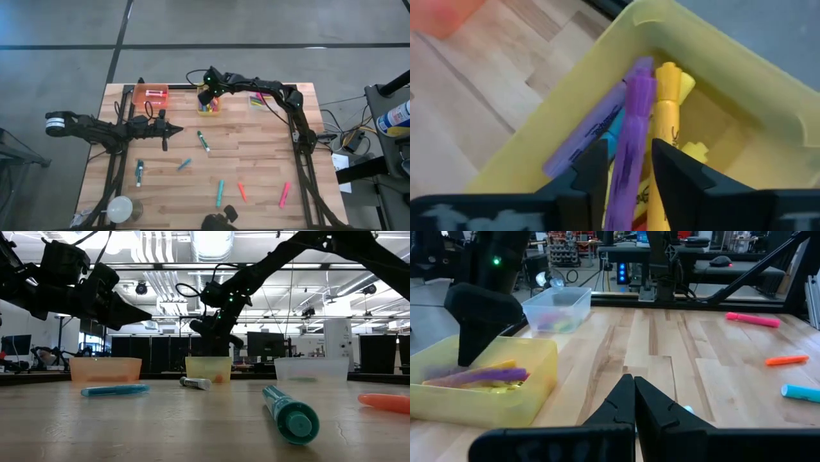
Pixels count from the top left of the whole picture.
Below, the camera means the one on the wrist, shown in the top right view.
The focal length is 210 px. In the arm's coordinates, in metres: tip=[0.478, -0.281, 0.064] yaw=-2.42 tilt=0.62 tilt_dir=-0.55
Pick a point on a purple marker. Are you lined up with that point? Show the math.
Purple marker: pixel (630, 147)
Going straight down, the gripper lands at: (637, 151)
Error right in the picture ≈ -0.004 m
Error up in the picture ≈ 0.002 m
Picture right, in the arm's axes = (cos(yaw), sin(yaw)) = (cos(-2.42), sin(-2.42)) = (-0.751, -0.661)
Picture up, in the arm's axes = (-sin(yaw), cos(yaw)) = (0.661, -0.751)
Move = error right × picture right + error up × picture up = -0.004 × (-0.751, -0.661) + 0.002 × (0.661, -0.751) = (0.004, 0.001) m
Goal = tip + move = (0.478, -0.281) + (0.004, 0.001) = (0.482, -0.280) m
Length of the move = √(0.004² + 0.001²) = 0.004 m
Lined up (within 0.02 m)? 0.004 < 0.02, so yes
